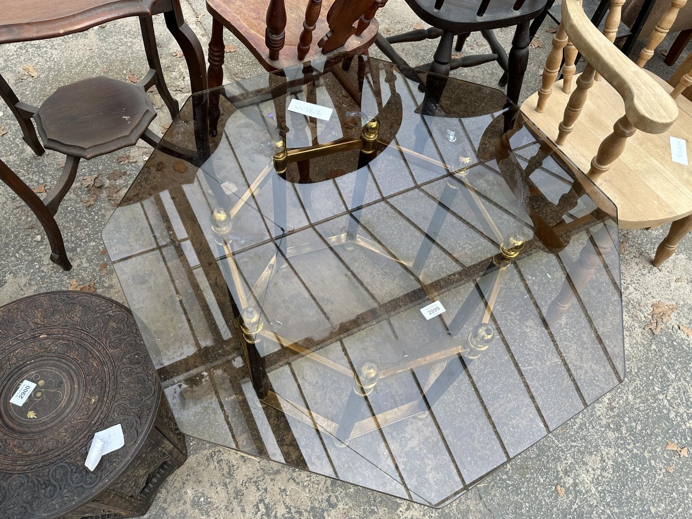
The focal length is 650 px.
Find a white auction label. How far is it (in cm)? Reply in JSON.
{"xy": [310, 109], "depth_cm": 139.6}
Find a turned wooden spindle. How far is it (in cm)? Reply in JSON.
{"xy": [551, 68], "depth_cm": 134.9}
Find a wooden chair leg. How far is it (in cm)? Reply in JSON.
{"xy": [215, 73], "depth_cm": 159.7}
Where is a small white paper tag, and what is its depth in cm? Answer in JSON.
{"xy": [103, 445], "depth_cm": 114.2}
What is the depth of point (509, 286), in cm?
125.2
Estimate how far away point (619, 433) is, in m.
1.502
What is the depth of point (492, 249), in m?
1.315
